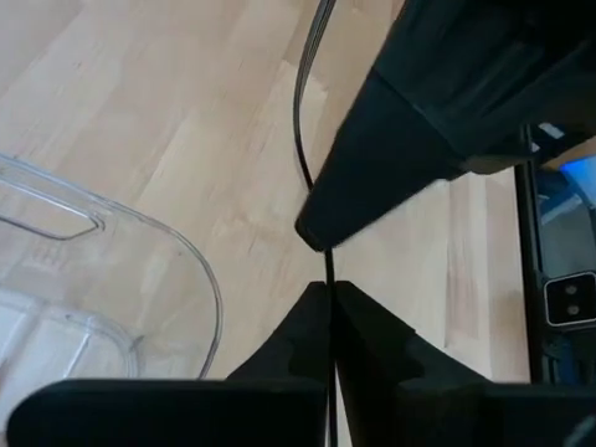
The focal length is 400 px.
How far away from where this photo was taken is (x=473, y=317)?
12.75 inches

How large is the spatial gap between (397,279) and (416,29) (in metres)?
0.240

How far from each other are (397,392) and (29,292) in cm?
19.8

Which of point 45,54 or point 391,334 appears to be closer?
point 391,334

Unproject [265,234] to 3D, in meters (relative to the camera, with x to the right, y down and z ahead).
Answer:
(-0.022, 0.007, 0.267)

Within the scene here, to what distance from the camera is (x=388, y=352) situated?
67 millimetres

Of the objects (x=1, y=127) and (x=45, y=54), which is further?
(x=45, y=54)

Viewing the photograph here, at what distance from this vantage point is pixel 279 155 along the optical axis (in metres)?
0.301

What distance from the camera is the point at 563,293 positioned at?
34.4 cm

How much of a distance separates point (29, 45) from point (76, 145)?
7.7cm

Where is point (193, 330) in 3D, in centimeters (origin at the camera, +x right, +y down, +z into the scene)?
(-5.8, 5.9, 22.0)

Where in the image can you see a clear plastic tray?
(138, 236)

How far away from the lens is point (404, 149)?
0.287 feet

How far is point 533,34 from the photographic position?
8.0 centimetres

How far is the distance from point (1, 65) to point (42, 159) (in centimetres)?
6.8

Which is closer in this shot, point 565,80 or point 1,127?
point 565,80

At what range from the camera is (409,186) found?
0.291 ft

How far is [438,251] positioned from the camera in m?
0.337
